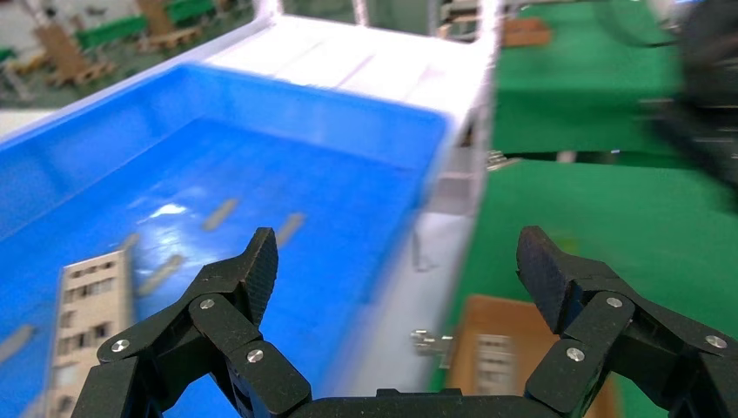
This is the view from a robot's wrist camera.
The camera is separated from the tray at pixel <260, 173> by 40.2 cm.
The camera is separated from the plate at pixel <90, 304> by 27.4 cm.
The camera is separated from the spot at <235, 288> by 11.6 cm.
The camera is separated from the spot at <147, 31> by 363.1 cm.
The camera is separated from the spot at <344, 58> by 62.3 cm.
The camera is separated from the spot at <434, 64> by 64.5 cm.
